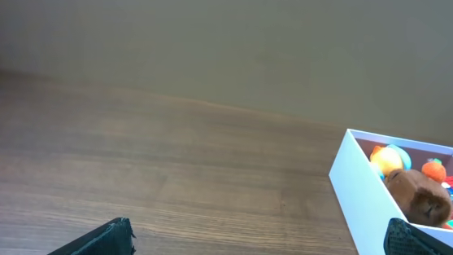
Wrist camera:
Q: The brown plush, left of the hand or right of it?
A: Right
Q: fingertips to the brown plush, forward component along the approach axis only? Use mm.
A: About 144 mm
